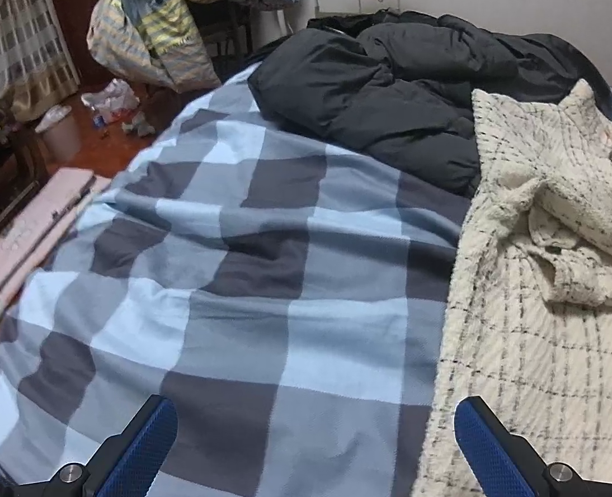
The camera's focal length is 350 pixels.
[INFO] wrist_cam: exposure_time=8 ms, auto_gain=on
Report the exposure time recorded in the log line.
The exposure time is 8 ms.
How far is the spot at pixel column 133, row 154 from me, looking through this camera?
Roughly 151.4 centimeters
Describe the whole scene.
A bed with a blue, grey and dark checked cover fills most of the view, with a dark padded item at the far end and a cream textured garment with dark lines on the right. Behind it on the left are a reddish-brown floor, a bin and some bags. Two gripper fingers reach in from the bottom corners.
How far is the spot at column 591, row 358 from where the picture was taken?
Roughly 17.6 centimeters
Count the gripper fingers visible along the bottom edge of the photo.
Two gripper fingers are visible.
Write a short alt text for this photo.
Clothes lying on a checked bedcover in a lived-in room, seen from above a robot gripper.
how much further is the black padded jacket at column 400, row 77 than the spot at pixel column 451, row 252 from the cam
Roughly 18.0 centimeters
